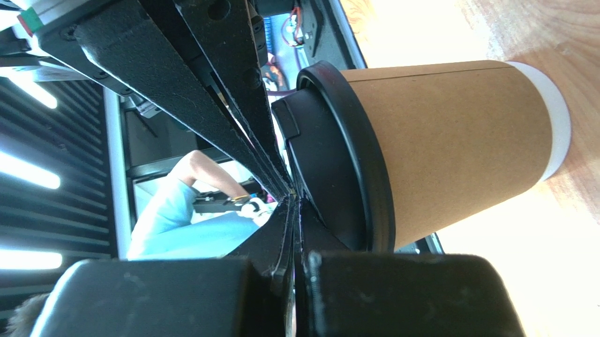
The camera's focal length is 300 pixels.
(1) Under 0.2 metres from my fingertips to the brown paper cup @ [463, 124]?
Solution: Yes.
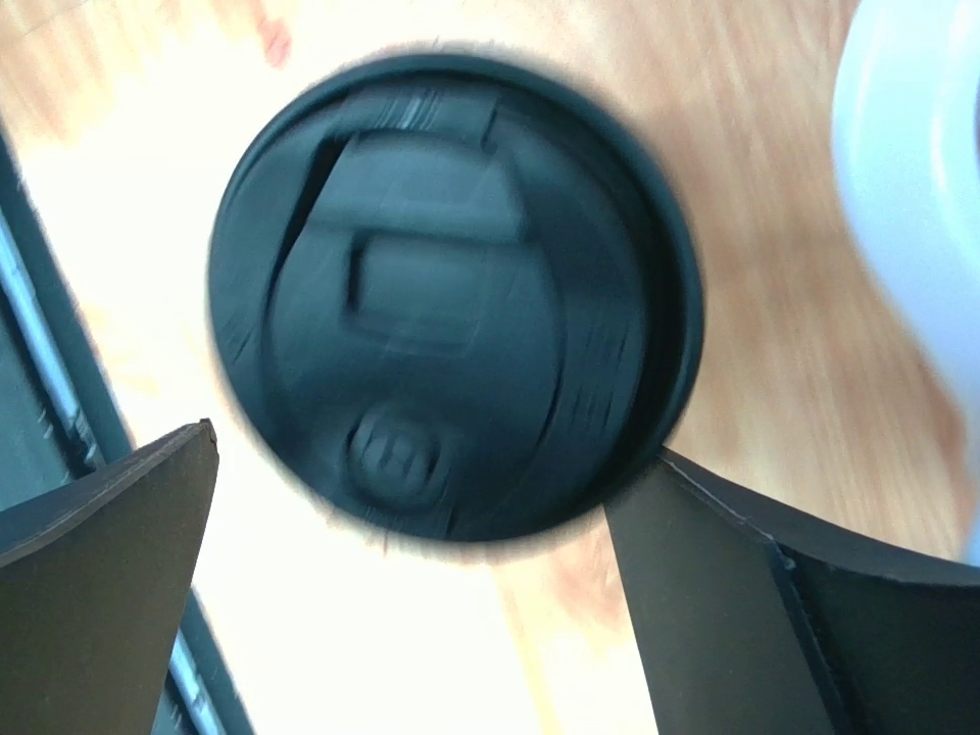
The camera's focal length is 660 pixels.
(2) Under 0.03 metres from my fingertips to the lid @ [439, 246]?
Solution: No.
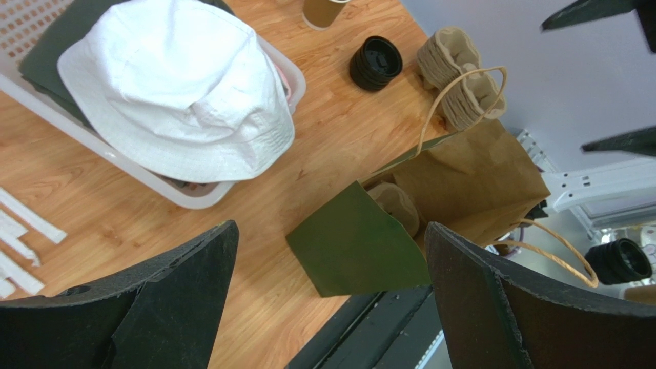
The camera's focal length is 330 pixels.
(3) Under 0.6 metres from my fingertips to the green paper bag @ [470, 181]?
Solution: Yes.
